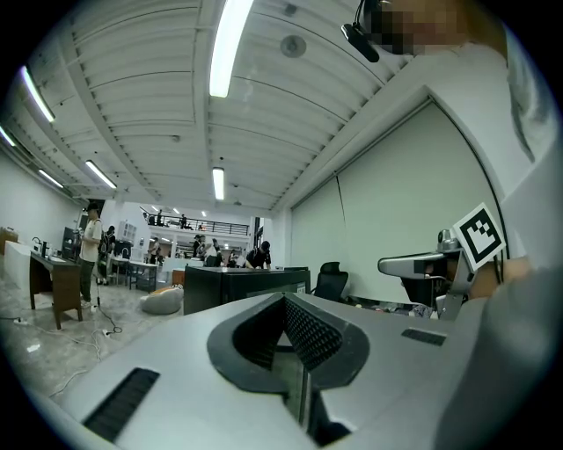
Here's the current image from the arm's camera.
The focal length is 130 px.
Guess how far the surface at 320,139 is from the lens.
1.83 metres from the camera.

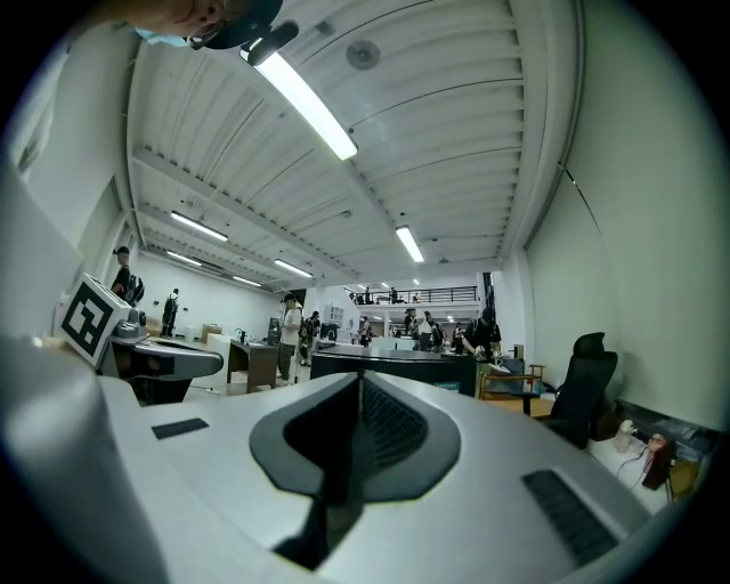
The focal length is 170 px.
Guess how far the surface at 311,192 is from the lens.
2.14 metres from the camera.

